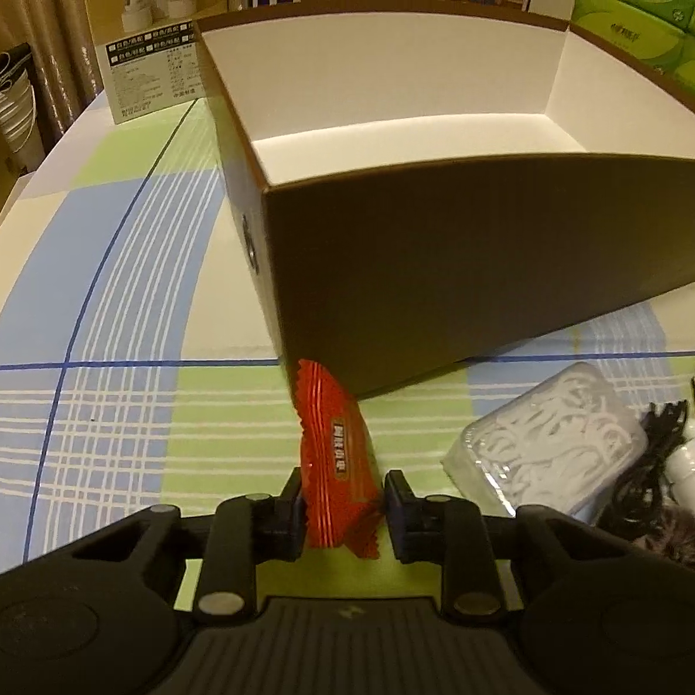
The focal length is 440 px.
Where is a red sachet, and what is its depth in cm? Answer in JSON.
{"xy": [336, 459], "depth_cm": 11.7}
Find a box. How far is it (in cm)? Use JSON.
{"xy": [428, 213], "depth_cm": 11.6}
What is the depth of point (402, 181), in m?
0.104
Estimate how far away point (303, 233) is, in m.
0.108
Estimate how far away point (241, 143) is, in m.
0.108
